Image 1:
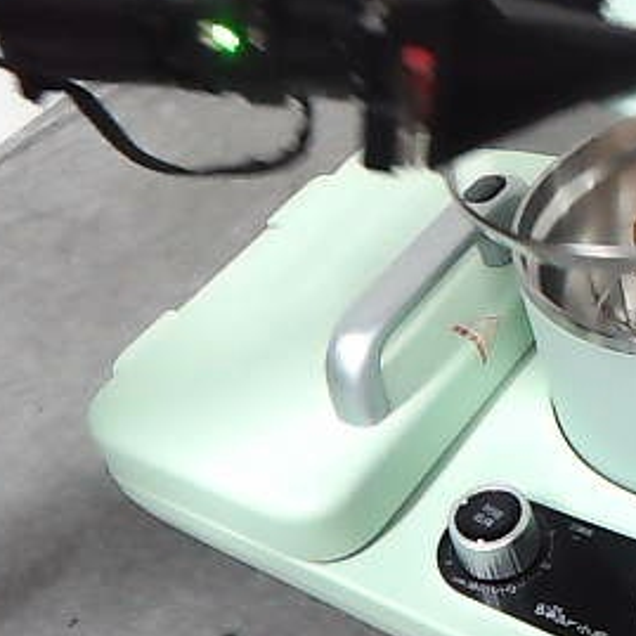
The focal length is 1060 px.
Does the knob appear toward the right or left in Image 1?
right
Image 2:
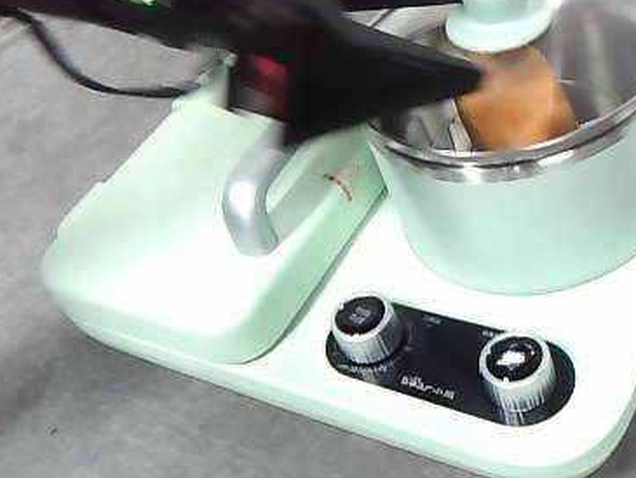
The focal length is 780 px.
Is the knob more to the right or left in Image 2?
right
